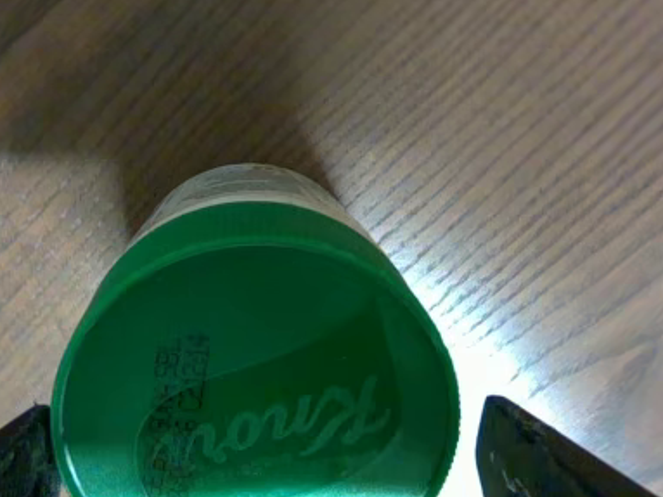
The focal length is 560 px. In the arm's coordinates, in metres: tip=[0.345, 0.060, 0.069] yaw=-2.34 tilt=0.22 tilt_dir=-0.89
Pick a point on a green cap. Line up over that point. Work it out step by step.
Green cap: at (255, 390)
Spot straight below the gripper: (258, 453)
Gap right in the picture ≈ 0.000 m
Gap up in the picture ≈ 0.013 m
Picture right, in the arm's axes = (cos(yaw), sin(yaw)) = (cos(-2.34), sin(-2.34)) = (-0.696, -0.718)
Picture up, in the arm's axes = (-sin(yaw), cos(yaw)) = (0.718, -0.696)
Move = gap right × picture right + gap up × picture up = 0.000 × (-0.696, -0.718) + 0.013 × (0.718, -0.696) = (0.009, -0.009) m
Target = tip + move = (0.345, 0.060) + (0.009, -0.009) = (0.354, 0.051) m
Length of the move = √(0.009² + (-0.009)²) = 0.013 m
Already lined up (within 0.02 m)? 0.013 < 0.02, so yes
